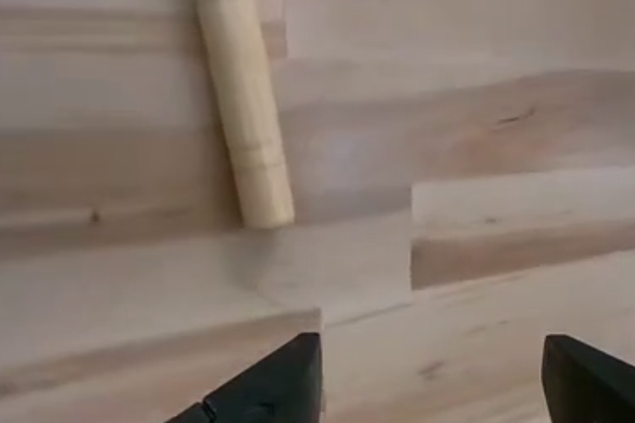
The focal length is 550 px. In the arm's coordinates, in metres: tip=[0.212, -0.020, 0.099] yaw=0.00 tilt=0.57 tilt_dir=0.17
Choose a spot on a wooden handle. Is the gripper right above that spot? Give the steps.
Wooden handle: pixel (237, 57)
Going straight down, the gripper lands at: (255, 259)
Offset right in the picture ≈ -0.005 m
Offset up in the picture ≈ 0.067 m
Picture right, in the arm's axes = (cos(yaw), sin(yaw)) = (cos(0.00), sin(0.00)) = (1.000, 0.000)
Picture up, in the arm's axes = (-sin(yaw), cos(yaw)) = (0.000, 1.000)
Move = offset right × picture right + offset up × picture up = -0.005 × (1.000, 0.000) + 0.067 × (0.000, 1.000) = (-0.005, 0.067) m
Target = tip + move = (0.212, -0.020) + (-0.005, 0.067) = (0.207, 0.047) m
Distance to move = √((-0.005)² + 0.067²) = 0.067 m
Lined up (within 0.02 m)? 0.067 ≥ 0.02, so no
